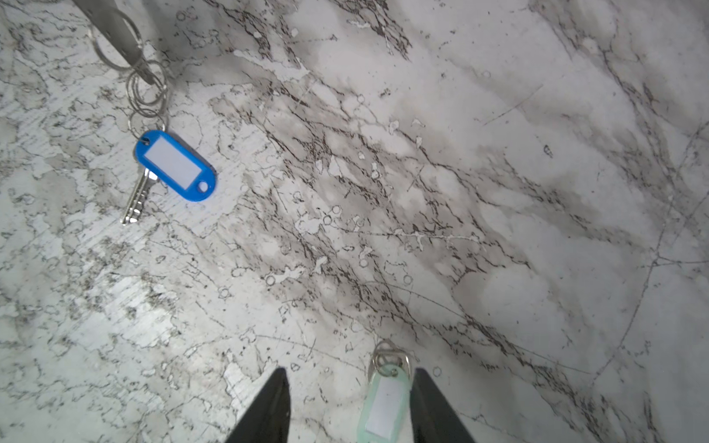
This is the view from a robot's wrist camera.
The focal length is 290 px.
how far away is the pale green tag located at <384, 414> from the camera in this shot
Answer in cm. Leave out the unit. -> 17
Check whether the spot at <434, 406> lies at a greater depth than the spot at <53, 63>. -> No.
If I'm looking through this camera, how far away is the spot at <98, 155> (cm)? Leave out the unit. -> 17
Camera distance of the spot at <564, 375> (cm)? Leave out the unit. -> 19
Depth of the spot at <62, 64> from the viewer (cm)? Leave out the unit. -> 17
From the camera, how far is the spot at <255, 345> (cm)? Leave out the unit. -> 17
